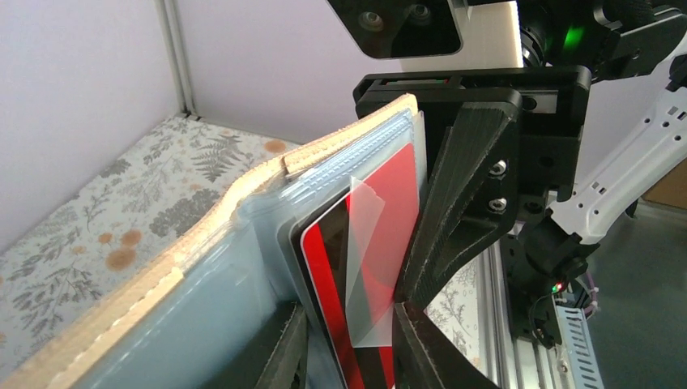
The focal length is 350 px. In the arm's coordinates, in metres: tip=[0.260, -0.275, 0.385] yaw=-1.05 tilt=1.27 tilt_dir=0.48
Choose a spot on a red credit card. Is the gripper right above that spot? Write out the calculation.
Red credit card: at (365, 362)
Spot straight below the gripper: (351, 320)
Gap right in the picture ≈ 0.006 m
Gap up in the picture ≈ -0.003 m
Picture right, in the arm's axes = (cos(yaw), sin(yaw)) = (cos(-1.05), sin(-1.05)) = (0.498, -0.867)
Picture up, in the arm's axes = (-sin(yaw), cos(yaw)) = (0.867, 0.498)
Move = gap right × picture right + gap up × picture up = 0.006 × (0.498, -0.867) + (-0.003) × (0.867, 0.498) = (0.000, -0.007) m
Target = tip + move = (0.260, -0.275) + (0.000, -0.007) = (0.260, -0.282) m
Distance to move = √(0.000² + (-0.007)²) = 0.007 m
Lined up (within 0.02 m)? 0.007 < 0.02, so yes
